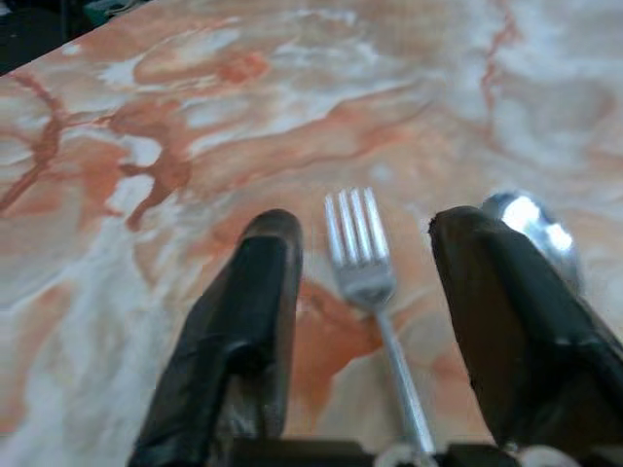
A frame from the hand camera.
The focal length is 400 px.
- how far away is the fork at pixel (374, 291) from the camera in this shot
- Approx. 0.160 metres
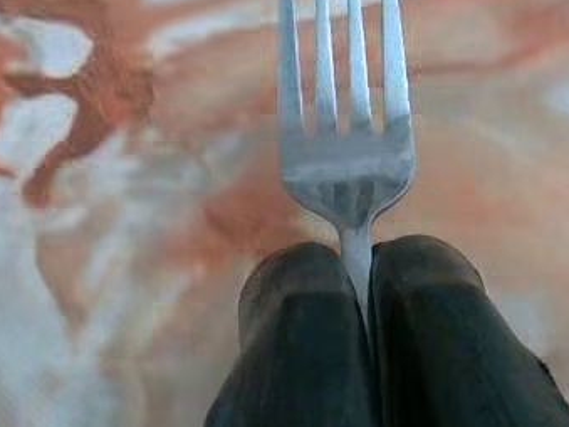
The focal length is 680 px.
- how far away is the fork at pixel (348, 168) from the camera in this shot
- Approx. 0.119 metres
